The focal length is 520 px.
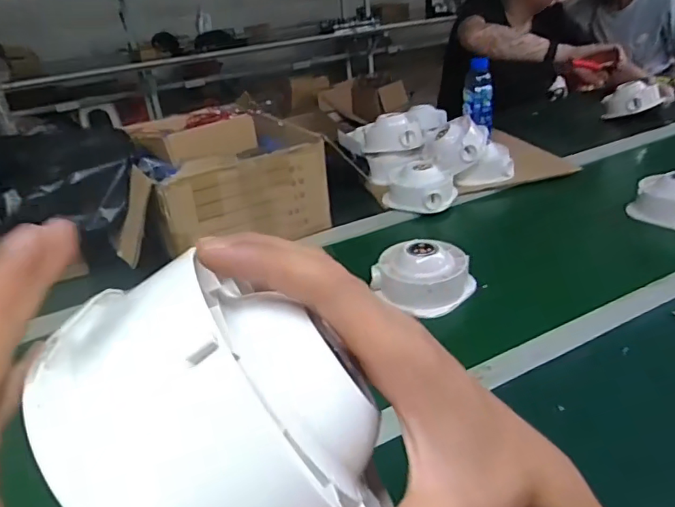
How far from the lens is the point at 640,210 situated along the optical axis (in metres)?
0.930

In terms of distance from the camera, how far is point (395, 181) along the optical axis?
103.0 centimetres

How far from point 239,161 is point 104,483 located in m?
0.733

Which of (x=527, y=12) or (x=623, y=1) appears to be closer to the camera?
(x=527, y=12)

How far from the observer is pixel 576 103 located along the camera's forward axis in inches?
58.60

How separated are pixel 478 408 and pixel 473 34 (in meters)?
1.427

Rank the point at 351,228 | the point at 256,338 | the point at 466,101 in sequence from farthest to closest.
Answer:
the point at 466,101
the point at 351,228
the point at 256,338

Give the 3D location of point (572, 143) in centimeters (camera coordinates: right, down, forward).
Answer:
(61.3, -28.7, 135.8)

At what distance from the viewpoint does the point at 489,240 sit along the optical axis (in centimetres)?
113.2

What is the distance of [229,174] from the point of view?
82.1cm

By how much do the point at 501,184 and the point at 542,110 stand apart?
0.624 m

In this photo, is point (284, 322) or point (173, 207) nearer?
point (284, 322)

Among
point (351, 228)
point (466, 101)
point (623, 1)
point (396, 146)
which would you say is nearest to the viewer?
point (351, 228)

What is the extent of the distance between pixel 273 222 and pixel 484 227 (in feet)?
1.572

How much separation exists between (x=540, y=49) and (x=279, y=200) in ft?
3.009

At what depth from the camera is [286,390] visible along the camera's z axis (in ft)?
0.521

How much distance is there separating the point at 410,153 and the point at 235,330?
1.030 meters

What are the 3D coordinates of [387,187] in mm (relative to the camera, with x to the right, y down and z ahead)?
(100, -132, 1037)

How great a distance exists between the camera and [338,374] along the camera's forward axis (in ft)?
0.573

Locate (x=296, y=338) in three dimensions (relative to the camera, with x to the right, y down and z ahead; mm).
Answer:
(-14, 28, 173)

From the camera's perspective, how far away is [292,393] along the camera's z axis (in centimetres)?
16.0

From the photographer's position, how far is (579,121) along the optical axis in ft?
4.669

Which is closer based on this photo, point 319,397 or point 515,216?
point 319,397
